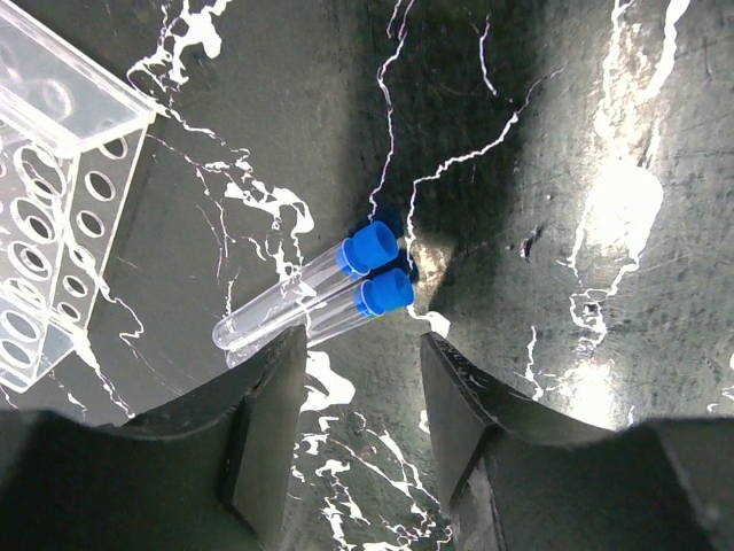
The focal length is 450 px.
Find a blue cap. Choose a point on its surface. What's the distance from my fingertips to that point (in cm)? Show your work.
Where the fingertips would meet: pixel (362, 338), depth ≈ 14.9 cm
Blue cap: pixel (388, 293), depth ≈ 14.1 cm
Forward = object depth − fingertip depth = 14.1 − 14.9 = -0.8 cm
Right of the fingertips ≈ 0.8 cm
Down from the fingertips ≈ -1.5 cm
Straight-line distance = √(forward² + right² + down²) = √((-0.8)² + 0.8² + (-1.5)²) = 1.9 cm
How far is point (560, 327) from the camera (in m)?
0.144
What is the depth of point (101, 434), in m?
0.040
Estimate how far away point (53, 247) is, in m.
0.135
